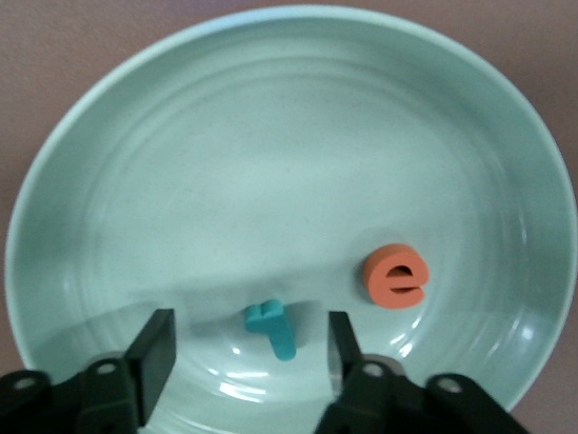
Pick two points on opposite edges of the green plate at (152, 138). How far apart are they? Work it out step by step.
Actual size: about 18.7 cm
Edge pixels: (11, 220), (577, 220)
Apparent size = 577 - 11 = 566 px
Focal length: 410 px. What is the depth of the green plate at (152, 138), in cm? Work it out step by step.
Distance from the camera = focal length * actual size / apparent size = 410 * 18.7 / 566 = 13.5 cm
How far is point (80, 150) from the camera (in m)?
0.13
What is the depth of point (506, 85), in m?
0.12
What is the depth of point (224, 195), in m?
0.15
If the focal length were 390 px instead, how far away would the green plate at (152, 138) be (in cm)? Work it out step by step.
Distance from the camera = focal length * actual size / apparent size = 390 * 18.7 / 566 = 12.9 cm
